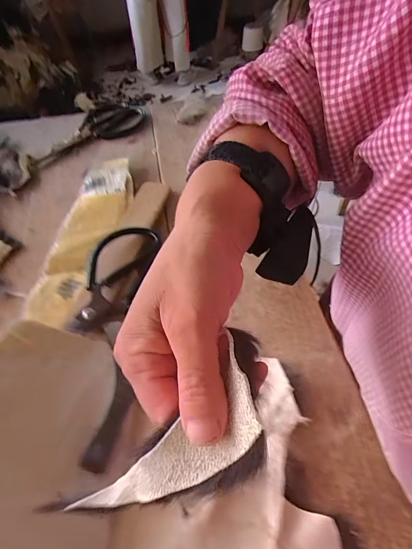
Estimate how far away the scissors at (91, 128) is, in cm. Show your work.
Edges: (30, 159), (147, 114)
Real size parallel to the image plane ≈ 21.9 cm
Size in pixels = sqrt((147 - 30)^2 + (159 - 114)^2) = 125 px
Focal length ≈ 330 px
Distance = focal length * real size / size in pixels = 330 * 21.9 / 125 = 57.8 cm
